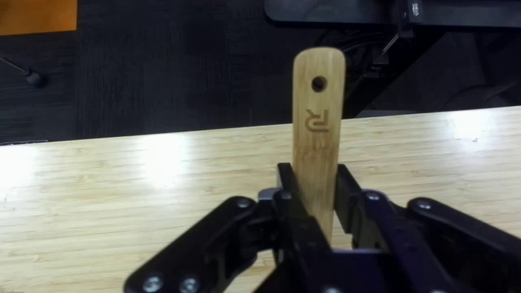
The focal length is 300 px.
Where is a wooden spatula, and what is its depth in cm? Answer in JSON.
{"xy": [319, 65], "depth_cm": 13.8}
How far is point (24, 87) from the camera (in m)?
1.122
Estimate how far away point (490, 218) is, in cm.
28.2
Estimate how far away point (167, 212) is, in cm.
27.6
